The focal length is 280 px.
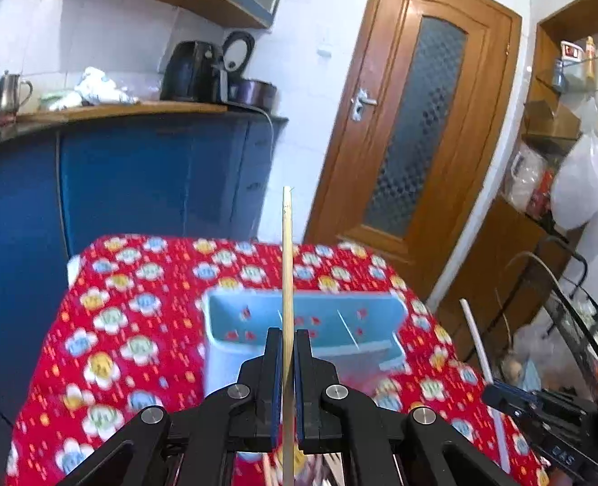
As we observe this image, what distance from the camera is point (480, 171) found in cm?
123.3

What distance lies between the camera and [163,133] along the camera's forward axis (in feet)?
2.153

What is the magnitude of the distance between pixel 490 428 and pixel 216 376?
346mm

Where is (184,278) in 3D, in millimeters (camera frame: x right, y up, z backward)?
(-164, -50, -375)

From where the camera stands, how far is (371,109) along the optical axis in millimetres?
1289

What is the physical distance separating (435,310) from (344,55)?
150.1 centimetres

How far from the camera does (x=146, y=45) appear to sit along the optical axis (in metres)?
0.867

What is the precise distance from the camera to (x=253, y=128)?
3.806 feet

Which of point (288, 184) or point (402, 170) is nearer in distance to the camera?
point (402, 170)

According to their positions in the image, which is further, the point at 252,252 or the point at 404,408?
the point at 252,252

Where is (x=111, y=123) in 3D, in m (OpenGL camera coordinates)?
(-0.407, 0.273, -0.473)

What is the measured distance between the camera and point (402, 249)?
1.528 m

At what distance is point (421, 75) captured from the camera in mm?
1147

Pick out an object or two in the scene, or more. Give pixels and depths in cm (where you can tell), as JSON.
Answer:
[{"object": "wooden chopstick", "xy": [287, 271]}, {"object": "frosted glass panel", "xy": [423, 126]}, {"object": "wooden counter", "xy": [125, 110], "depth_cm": 46.9}]

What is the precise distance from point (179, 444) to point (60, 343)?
27.8cm

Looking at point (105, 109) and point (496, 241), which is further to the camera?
point (496, 241)

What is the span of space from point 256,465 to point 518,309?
2.933 ft

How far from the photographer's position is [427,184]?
4.462 feet
